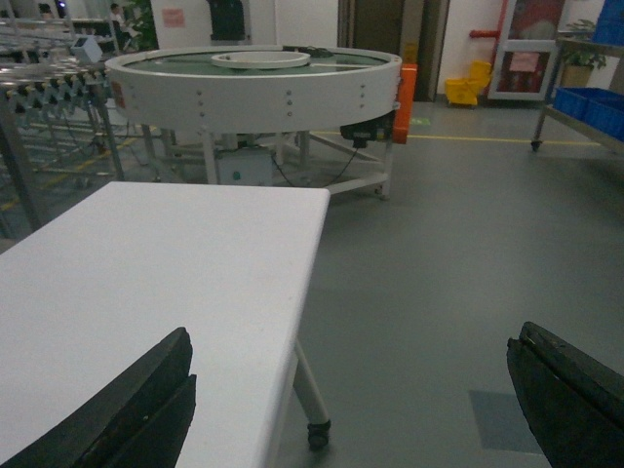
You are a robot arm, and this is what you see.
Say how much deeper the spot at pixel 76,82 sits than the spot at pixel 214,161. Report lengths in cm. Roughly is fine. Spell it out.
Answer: twenty-seven centimetres
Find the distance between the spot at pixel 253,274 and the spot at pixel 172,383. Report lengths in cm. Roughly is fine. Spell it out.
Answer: forty-eight centimetres
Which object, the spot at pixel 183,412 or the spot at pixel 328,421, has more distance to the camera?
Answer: the spot at pixel 328,421
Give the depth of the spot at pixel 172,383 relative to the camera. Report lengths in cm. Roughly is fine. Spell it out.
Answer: nine centimetres
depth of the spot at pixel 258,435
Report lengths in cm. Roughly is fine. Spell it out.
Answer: thirty-four centimetres
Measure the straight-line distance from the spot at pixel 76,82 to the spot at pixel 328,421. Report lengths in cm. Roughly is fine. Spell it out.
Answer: two hundred eight centimetres
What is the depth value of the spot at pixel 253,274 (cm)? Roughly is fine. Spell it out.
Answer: fifty-six centimetres
